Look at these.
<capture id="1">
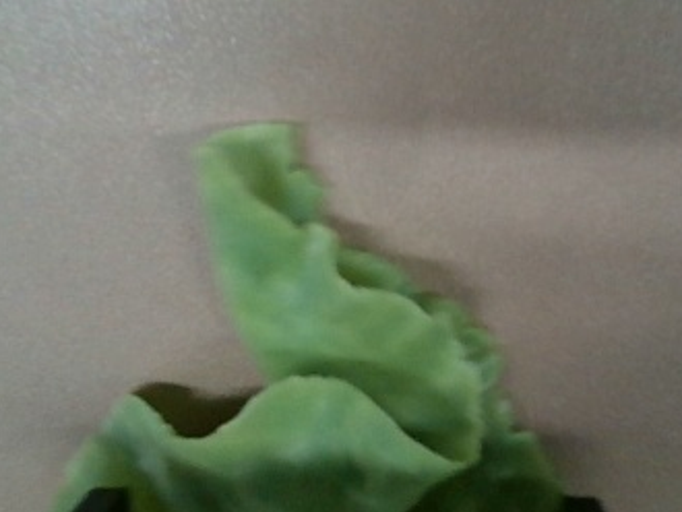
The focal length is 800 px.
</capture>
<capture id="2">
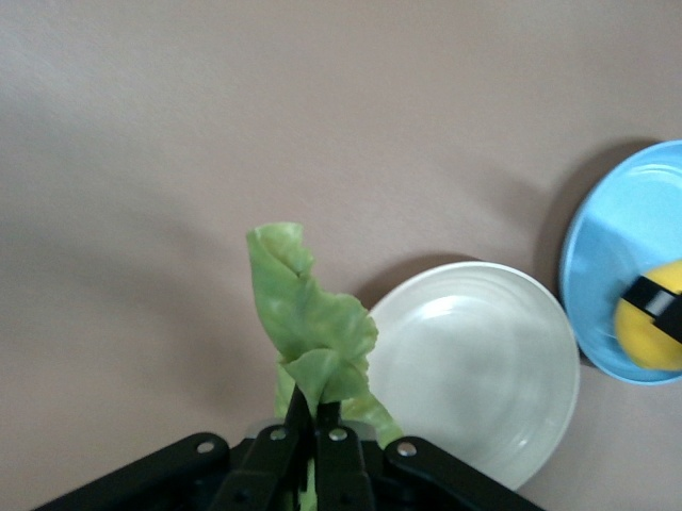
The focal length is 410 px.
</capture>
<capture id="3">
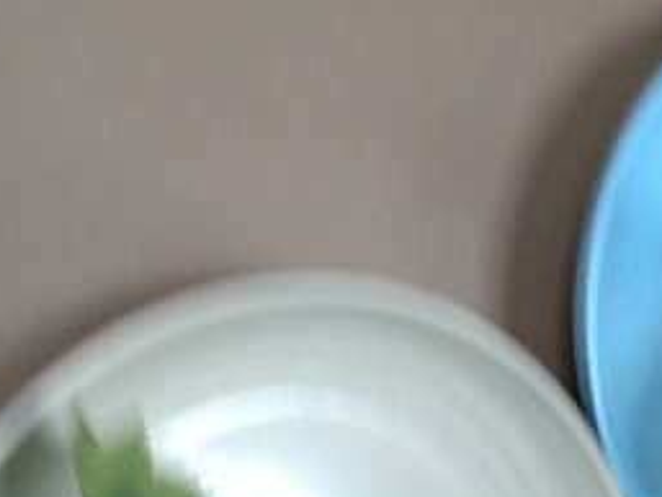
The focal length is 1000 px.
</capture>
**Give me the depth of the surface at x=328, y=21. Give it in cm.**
26.3 cm

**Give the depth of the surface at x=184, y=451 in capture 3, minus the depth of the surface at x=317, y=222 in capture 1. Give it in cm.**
9.8 cm

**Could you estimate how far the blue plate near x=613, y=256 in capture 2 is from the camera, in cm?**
32.7 cm

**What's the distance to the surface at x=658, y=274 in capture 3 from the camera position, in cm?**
29.2 cm

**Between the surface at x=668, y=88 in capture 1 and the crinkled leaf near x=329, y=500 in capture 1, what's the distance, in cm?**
8.7 cm

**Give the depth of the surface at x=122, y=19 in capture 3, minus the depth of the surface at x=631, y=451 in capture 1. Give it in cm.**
9.7 cm

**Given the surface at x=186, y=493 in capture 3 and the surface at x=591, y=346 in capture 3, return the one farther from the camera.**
the surface at x=591, y=346 in capture 3

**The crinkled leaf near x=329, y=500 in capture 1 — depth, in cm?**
13.6 cm

